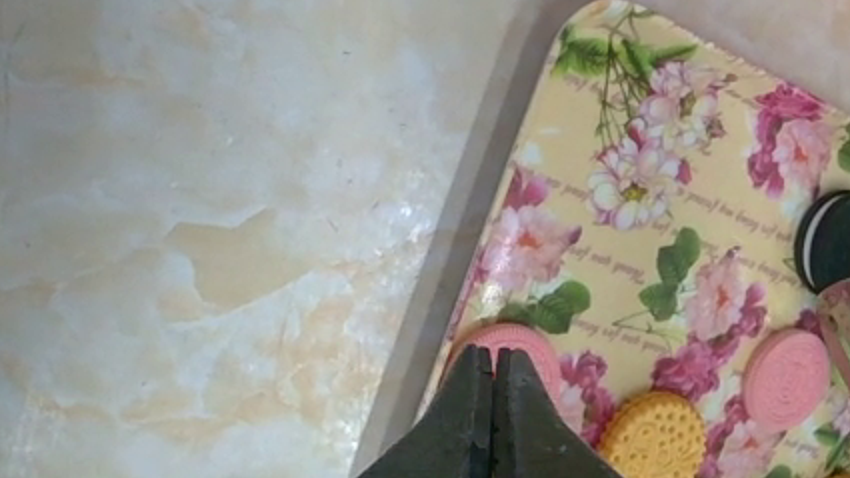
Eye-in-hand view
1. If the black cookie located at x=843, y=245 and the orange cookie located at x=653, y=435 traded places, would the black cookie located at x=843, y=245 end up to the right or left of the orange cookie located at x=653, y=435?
Left.
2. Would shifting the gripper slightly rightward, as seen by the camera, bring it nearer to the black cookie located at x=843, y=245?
Yes.
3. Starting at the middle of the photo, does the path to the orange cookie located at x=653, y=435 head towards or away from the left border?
Away from.
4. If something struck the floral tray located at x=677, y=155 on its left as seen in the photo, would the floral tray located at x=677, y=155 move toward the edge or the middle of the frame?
The edge.
